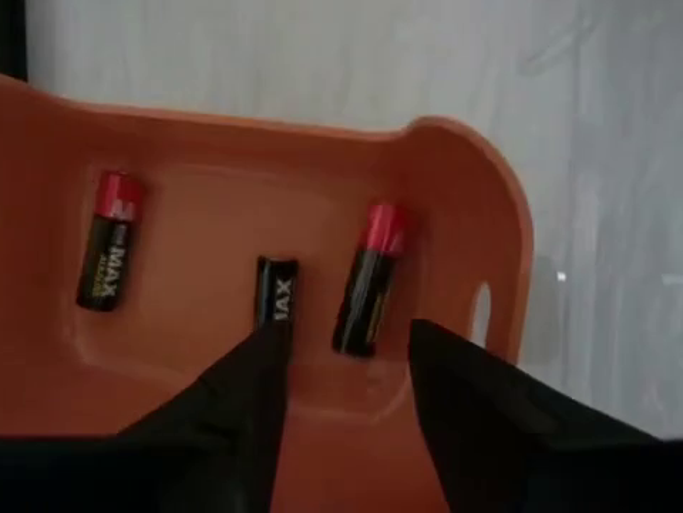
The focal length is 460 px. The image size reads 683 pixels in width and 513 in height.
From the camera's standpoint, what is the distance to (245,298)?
0.16 meters

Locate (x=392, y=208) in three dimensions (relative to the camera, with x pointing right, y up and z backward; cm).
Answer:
(1.5, 1.4, -13.9)

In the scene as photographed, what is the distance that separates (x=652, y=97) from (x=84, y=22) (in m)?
0.19

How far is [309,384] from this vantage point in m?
0.15

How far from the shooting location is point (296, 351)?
155 mm

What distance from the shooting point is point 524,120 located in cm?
14.7

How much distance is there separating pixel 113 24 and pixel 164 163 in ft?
0.18

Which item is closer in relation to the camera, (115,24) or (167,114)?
(167,114)

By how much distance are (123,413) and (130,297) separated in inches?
1.60

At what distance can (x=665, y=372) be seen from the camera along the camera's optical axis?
14.9 cm

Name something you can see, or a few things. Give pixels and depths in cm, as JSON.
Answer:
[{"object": "orange bin", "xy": [199, 121], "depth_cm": 12.6}]

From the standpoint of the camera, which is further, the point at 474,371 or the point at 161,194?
the point at 161,194

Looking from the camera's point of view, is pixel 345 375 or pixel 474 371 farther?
pixel 345 375

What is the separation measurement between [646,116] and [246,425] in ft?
0.48

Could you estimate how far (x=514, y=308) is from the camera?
0.297 ft

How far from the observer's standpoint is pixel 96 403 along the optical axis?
14.5cm

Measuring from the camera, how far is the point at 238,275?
15.6cm

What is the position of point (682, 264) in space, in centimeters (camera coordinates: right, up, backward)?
(10.2, -0.2, -14.6)
